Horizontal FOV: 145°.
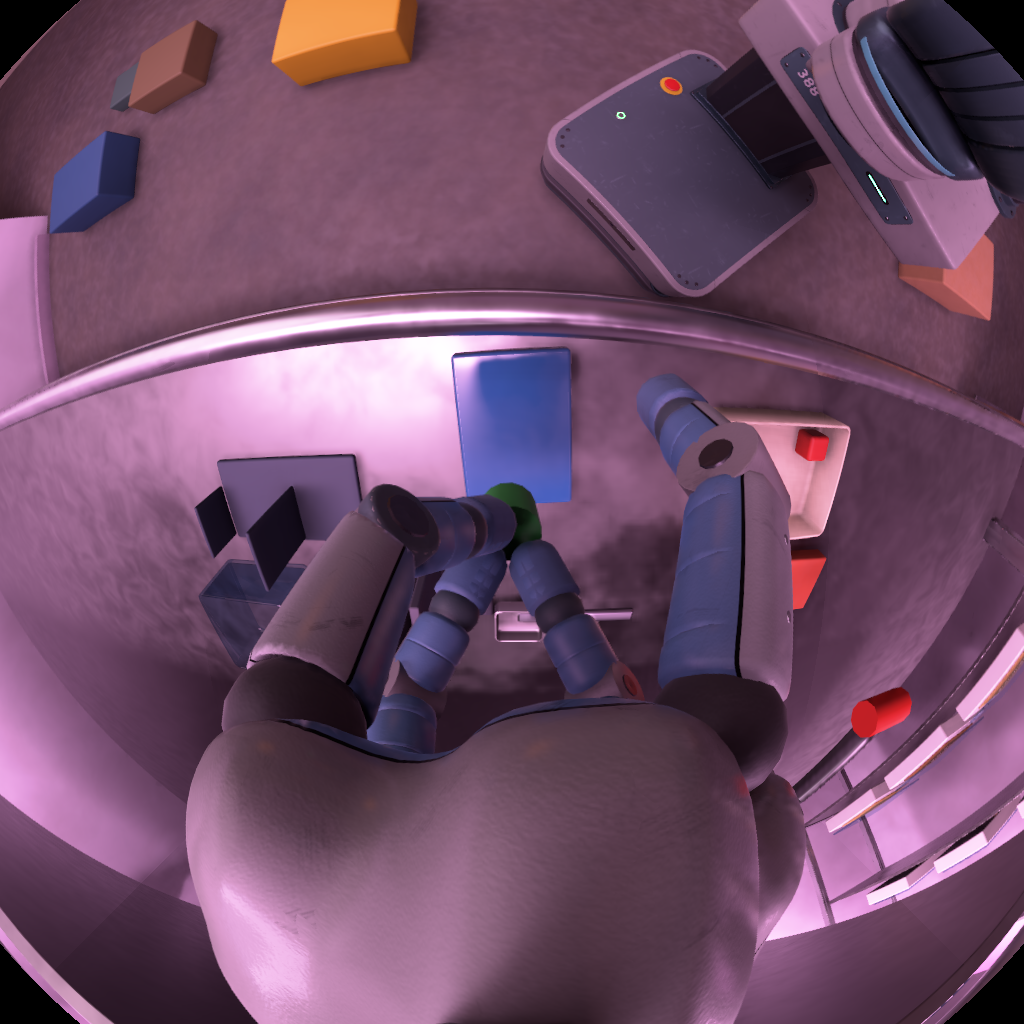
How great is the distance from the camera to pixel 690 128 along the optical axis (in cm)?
48.3

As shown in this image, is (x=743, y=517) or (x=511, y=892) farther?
(x=743, y=517)

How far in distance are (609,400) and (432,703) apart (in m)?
0.271

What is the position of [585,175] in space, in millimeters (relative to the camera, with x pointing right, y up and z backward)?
(136, 624, -558)

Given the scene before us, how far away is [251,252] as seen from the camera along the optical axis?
78.7cm

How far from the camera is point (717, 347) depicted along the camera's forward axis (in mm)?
241

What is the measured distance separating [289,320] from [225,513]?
0.233 m

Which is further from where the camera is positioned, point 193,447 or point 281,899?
point 193,447

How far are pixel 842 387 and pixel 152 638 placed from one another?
1049mm

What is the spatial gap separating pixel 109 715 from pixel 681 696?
167.8cm

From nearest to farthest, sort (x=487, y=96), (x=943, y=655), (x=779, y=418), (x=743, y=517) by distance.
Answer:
(x=743, y=517) → (x=779, y=418) → (x=487, y=96) → (x=943, y=655)

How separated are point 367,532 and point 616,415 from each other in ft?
0.931

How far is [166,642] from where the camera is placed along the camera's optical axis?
1.604ft

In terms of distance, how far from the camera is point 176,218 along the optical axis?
2.247 ft

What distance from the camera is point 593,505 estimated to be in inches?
14.37

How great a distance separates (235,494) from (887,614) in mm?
968

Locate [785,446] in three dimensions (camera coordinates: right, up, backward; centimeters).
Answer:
(26.9, 6.4, -33.0)

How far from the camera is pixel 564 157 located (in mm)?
540

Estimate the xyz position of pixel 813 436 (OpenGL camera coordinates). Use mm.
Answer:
(281, 70, -299)

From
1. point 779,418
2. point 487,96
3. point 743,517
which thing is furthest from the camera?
point 487,96

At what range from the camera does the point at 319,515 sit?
357 mm

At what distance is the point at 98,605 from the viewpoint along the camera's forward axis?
461 millimetres

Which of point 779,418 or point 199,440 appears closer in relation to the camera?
point 779,418
